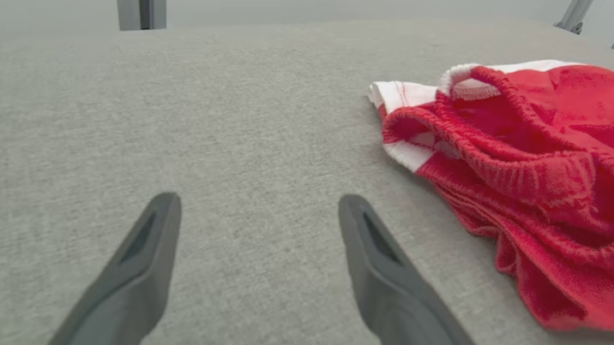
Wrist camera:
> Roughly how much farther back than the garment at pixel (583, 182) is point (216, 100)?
62mm
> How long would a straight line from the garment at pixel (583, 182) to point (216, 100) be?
172mm
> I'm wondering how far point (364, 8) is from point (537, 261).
694mm
